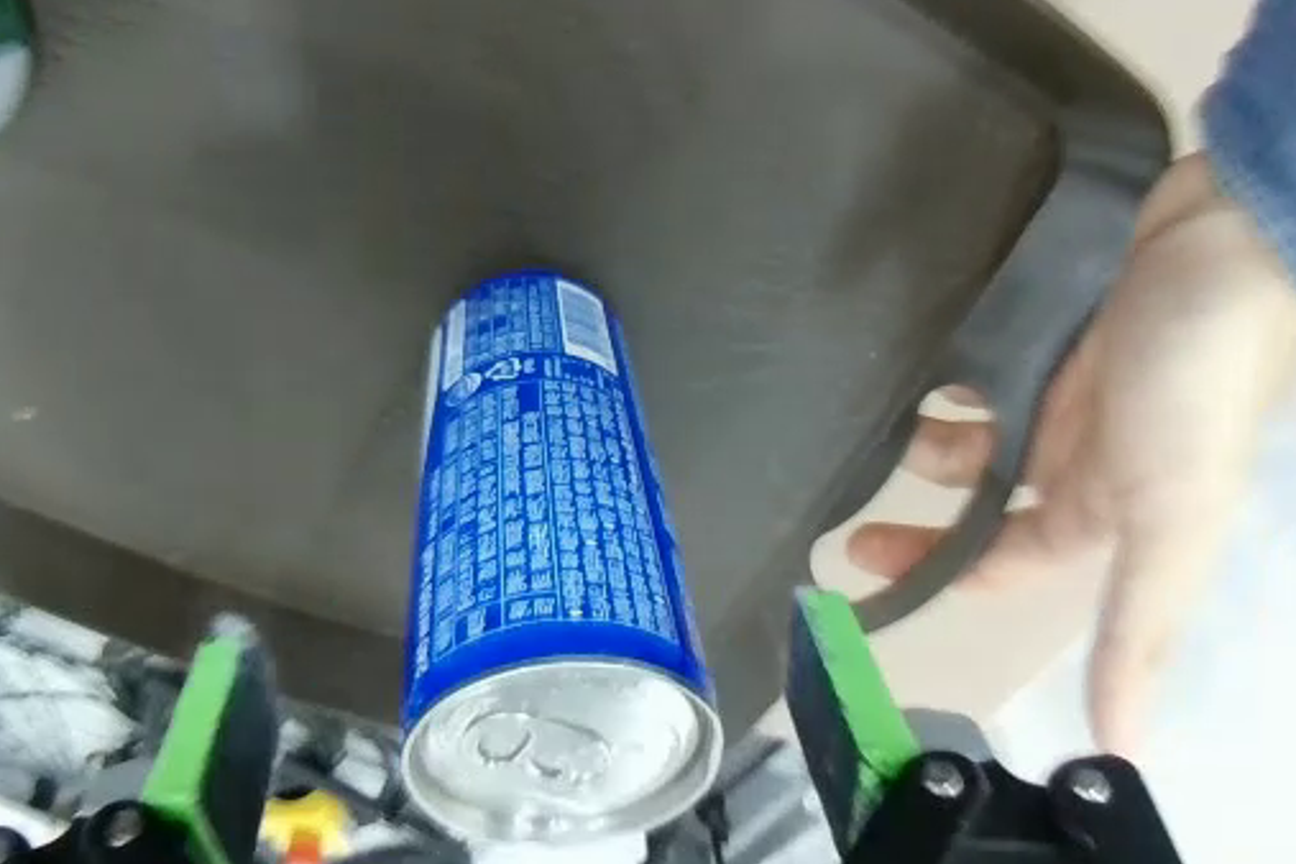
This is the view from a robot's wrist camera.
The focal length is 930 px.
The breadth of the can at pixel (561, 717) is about 5 centimeters.
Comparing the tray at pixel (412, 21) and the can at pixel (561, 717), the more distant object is the tray.
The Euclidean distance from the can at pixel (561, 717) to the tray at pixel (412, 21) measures 15 centimeters.
